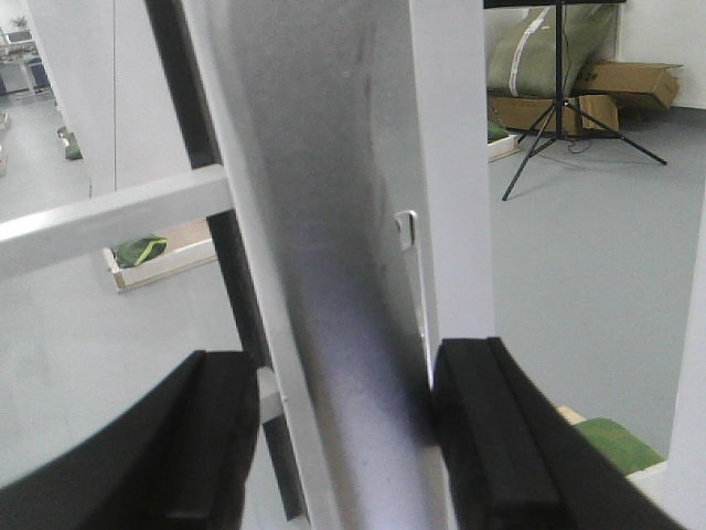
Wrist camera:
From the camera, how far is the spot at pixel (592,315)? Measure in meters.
1.61

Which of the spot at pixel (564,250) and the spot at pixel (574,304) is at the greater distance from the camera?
spot at pixel (564,250)

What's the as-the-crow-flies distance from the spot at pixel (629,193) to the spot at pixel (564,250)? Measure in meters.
0.55

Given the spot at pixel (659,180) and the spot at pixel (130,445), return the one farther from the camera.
spot at pixel (659,180)

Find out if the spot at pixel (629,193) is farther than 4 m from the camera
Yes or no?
No.

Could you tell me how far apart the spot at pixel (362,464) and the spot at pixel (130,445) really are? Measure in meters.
0.06

